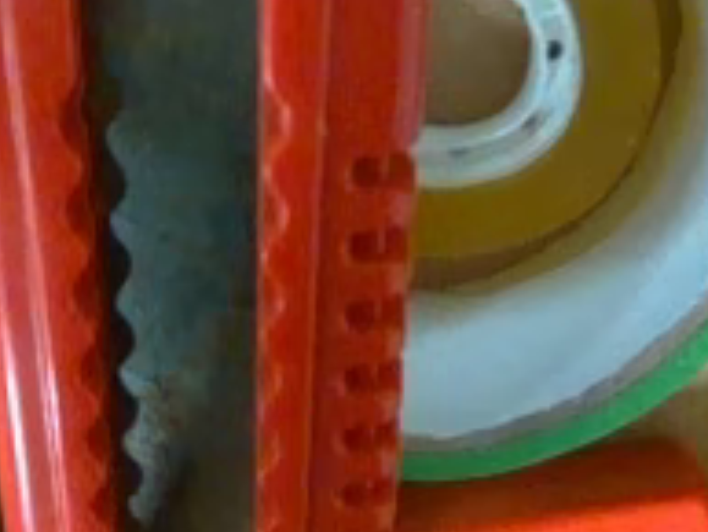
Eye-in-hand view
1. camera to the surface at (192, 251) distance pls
6.6cm
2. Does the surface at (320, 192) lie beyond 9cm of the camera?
No
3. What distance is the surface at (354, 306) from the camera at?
6.6cm
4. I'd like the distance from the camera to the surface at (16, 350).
6.5cm
